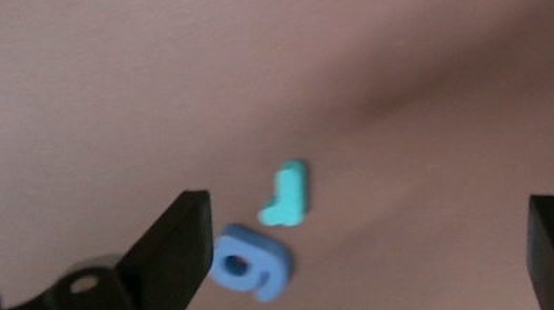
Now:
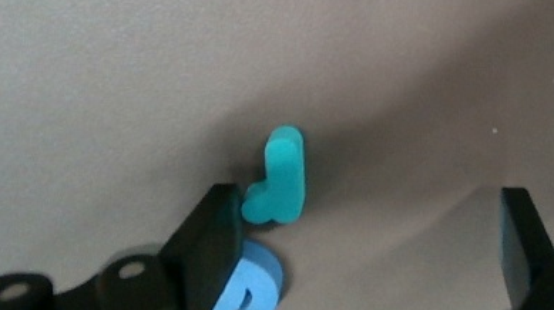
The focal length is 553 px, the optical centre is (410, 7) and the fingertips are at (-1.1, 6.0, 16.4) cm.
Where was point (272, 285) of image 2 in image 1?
[282, 268]
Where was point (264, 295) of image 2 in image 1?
[275, 275]
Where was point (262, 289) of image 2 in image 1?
[274, 271]
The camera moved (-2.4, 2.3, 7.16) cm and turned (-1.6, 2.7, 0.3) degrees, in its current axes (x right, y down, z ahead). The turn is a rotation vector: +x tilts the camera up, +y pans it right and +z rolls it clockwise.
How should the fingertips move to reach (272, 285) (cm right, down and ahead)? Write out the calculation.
Match in image 1: (282, 268)
Lens distortion: small
Corrected for the turn = (282, 268) rotated by (1.6, -2.7, -0.3) degrees = (257, 253)
Disparity in y = 253 - 285 = -32 px
Pixels from centre = 253 - 7 = 246 px
Depth = (focal length * move down - pixels from centre * move ahead) / disparity = (553 * 2.3 - 246 * 7.16) / (-32) = (1271.9 - 1761.36) / (-32) = -489.46 / (-32) = 15.3 cm
Right of the camera = (x - centre x) * depth / focal length = (272 - 410) * 15.3 / 553 = -3.8 cm
Down from the camera = (y - centre y) * depth / focal length = (285 - 7) * 15.3 / 553 = 7.7 cm
From the fingertips = (right, down, depth) - fingertips = (-3.8, 7.7, 15.3) - (-1.1, 6.0, 16.4) = (-2.7, 1.7, -1.1) cm
Would the fingertips close on that exact spot? maybe
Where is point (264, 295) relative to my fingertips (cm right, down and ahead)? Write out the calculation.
Match in image 1: (275, 275)
Lens distortion: small
Corrected for the turn = (275, 275) rotated by (1.6, -2.7, -0.3) degrees = (250, 260)
Disparity in y = 260 - 295 = -35 px
Pixels from centre = 260 - 7 = 253 px
Depth = (focal length * move down - pixels from centre * move ahead) / disparity = (553 * 2.3 - 253 * 7.16) / (-35) = (1271.9 - 1811.48) / (-35) = -539.58 / (-35) = 15.4 cm
Right of the camera = (x - centre x) * depth / focal length = (264 - 410) * 15.4 / 553 = -4.1 cm
Down from the camera = (y - centre y) * depth / focal length = (295 - 7) * 15.4 / 553 = 8.0 cm
From the fingertips = (right, down, depth) - fingertips = (-4.1, 8.0, 15.4) - (-1.1, 6.0, 16.4) = (-3.0, 2.0, -1.0) cm
Would the fingertips close on that exact spot? no
